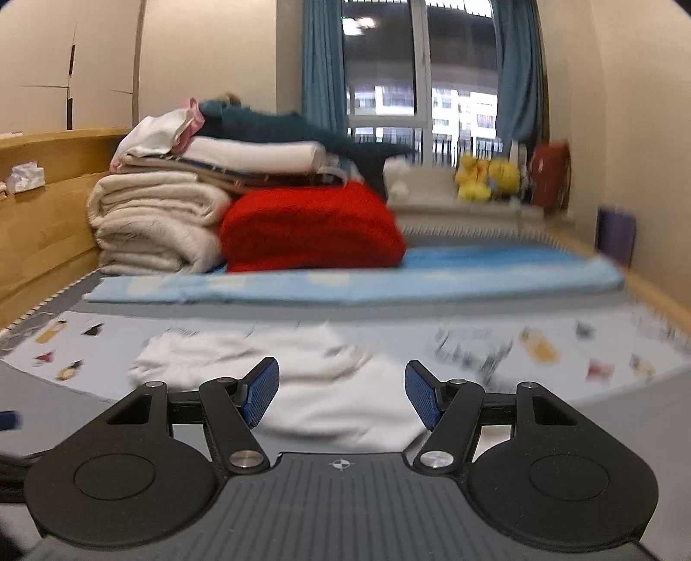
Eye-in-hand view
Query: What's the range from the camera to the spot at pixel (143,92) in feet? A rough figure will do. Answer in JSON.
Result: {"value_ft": 4}
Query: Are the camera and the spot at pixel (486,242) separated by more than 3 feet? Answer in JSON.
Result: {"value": true}
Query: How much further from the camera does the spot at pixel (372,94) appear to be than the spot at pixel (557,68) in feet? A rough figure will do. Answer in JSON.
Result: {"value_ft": 3}
